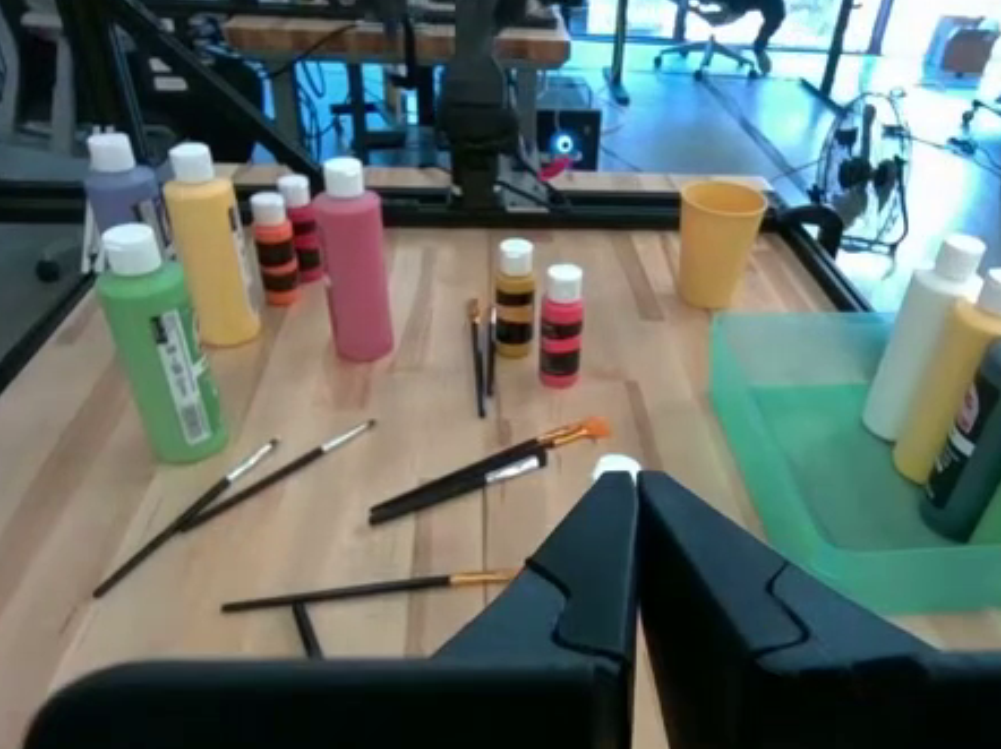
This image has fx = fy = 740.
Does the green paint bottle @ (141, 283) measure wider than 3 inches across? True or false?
false
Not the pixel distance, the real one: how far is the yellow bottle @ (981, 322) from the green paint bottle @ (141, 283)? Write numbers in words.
twenty inches
